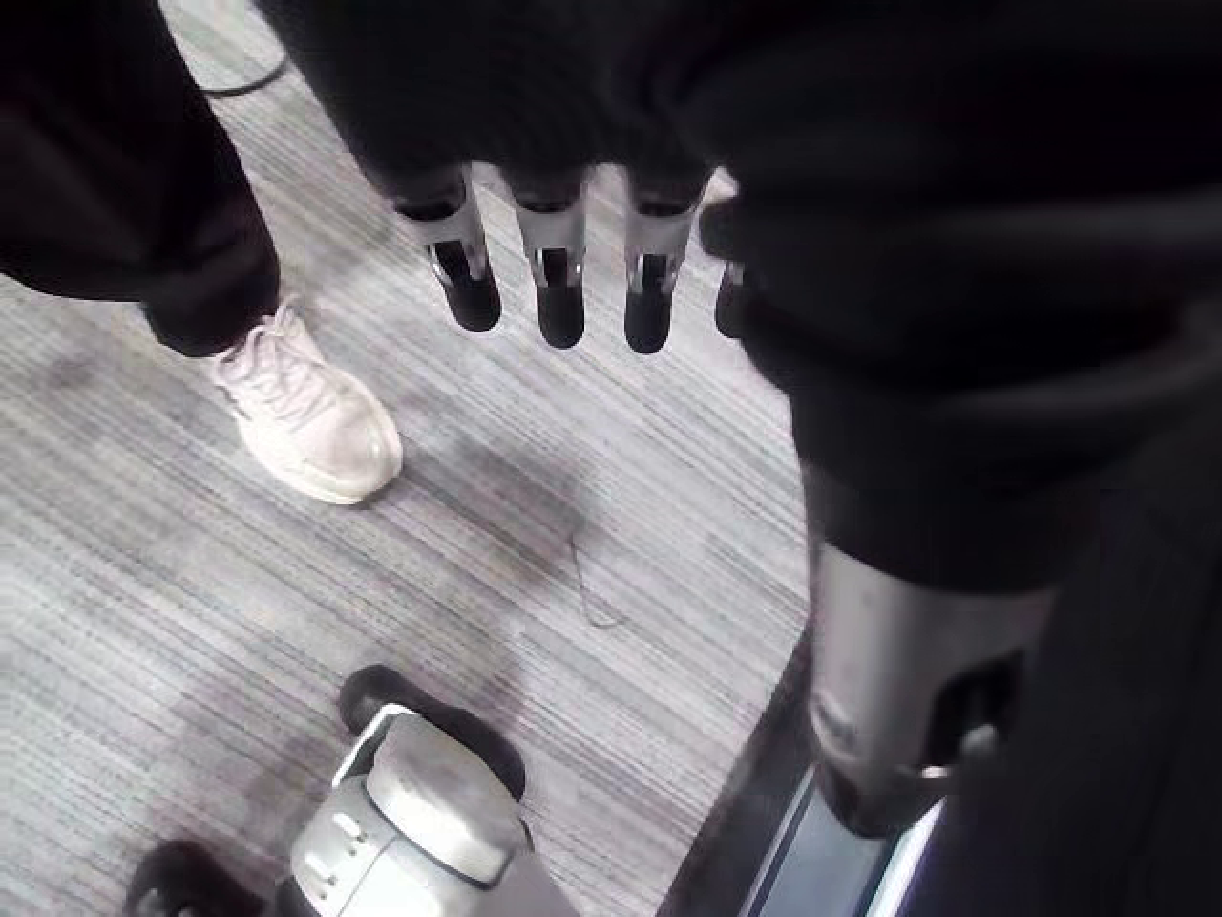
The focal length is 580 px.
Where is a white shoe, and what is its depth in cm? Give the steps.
Pixel: (316, 428)
Endpoints: (254, 455), (353, 377)
Apparent size = √((353 - 254)² + (455 - 377)²) = 126 px
Actual size ≈ 10.7 cm
Distance from the camera = focal length × actual size / apparent size = 580 × 10.7 / 126 = 49.3 cm
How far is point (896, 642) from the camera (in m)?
0.081
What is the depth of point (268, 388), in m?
0.468
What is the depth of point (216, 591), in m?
0.498
